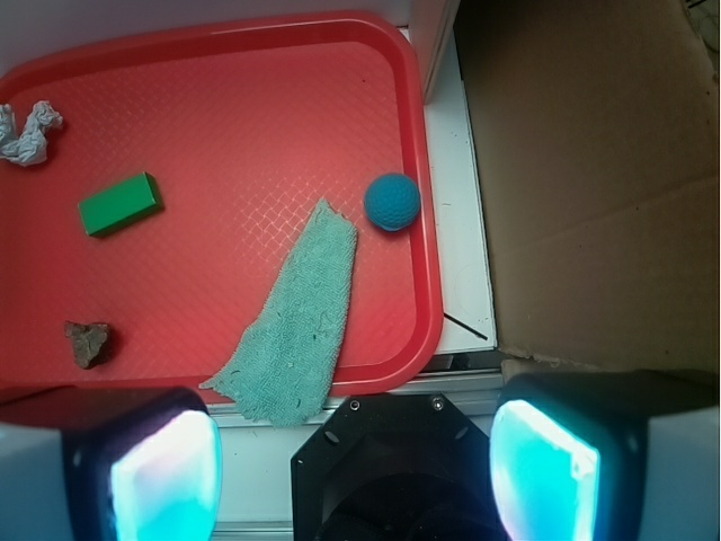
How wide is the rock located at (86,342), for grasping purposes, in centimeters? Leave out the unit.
2.6
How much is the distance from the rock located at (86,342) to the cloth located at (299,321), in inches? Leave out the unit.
6.5
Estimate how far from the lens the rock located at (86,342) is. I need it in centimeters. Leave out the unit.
27.3
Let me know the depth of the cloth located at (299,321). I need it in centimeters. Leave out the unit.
28.2
